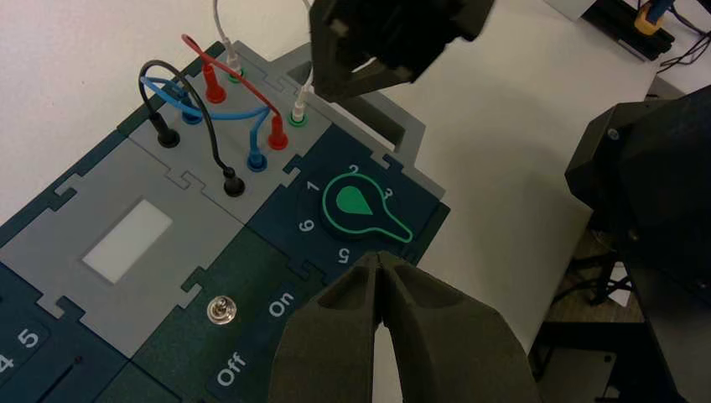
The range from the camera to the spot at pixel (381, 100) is 29cm.
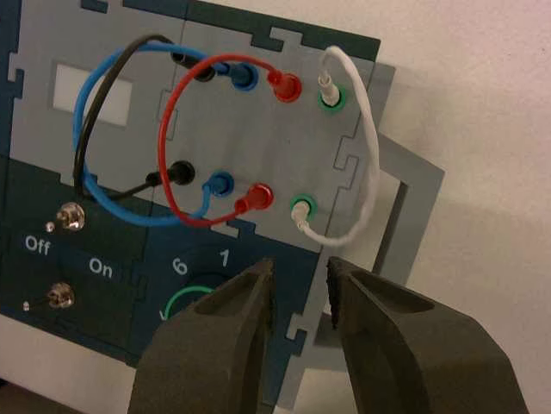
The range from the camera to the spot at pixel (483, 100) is 24cm.
